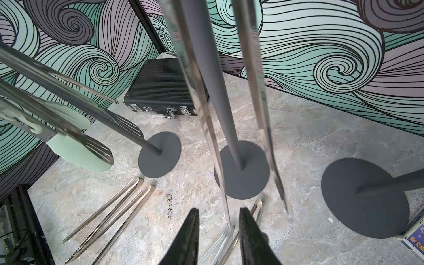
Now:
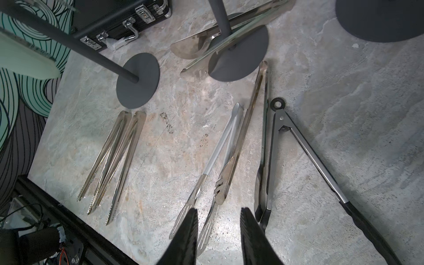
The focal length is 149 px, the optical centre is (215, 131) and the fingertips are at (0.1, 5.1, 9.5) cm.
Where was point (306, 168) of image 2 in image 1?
out of view
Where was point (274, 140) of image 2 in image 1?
out of view
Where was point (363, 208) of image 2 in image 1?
out of view
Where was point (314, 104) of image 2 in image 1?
[291, 256]
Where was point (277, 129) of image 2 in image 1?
out of view
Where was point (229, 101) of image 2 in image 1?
[225, 214]
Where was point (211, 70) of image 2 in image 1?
[219, 179]
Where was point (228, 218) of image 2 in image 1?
out of view
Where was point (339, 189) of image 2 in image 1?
out of view
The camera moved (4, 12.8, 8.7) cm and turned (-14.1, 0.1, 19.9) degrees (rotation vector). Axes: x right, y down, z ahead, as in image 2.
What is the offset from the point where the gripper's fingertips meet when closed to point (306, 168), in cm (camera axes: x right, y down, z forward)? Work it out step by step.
In image 1: out of view, so can't triangulate
Depth by eye ≈ 22.8 cm
Right of the camera ≈ 13.9 cm
Down from the camera ≈ 5.3 cm
Offset = (right, down, depth) − fingertips = (13.9, 5.3, 22.8) − (0.1, 5.1, 9.5) = (13.8, 0.2, 13.3) cm
Between the fingers? no
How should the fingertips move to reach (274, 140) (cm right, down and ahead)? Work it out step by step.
In image 1: out of view, so can't triangulate
Depth by eye ≈ 24.3 cm
Right of the camera = (x − centre x) × depth / focal length = (274 − 215) × 24.3 / 149 = 9.6 cm
Down from the camera = (y − centre y) × depth / focal length = (140 − 131) × 24.3 / 149 = 1.5 cm
Offset = (right, down, depth) − fingertips = (9.6, 1.5, 24.3) − (0.1, 5.1, 9.5) = (9.5, -3.6, 14.8) cm
Between the fingers? no
